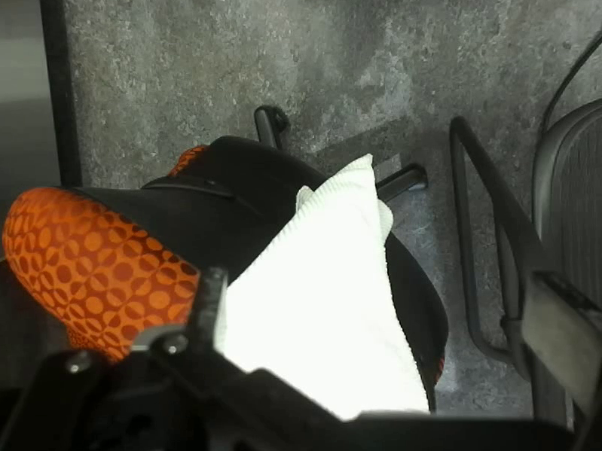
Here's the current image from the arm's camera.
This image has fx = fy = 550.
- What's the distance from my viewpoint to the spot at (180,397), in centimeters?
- About 10.3 centimeters.
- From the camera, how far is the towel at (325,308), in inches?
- 15.7 inches.
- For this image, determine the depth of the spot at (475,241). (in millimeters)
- The spot at (475,241) sits about 1266 millimeters away.
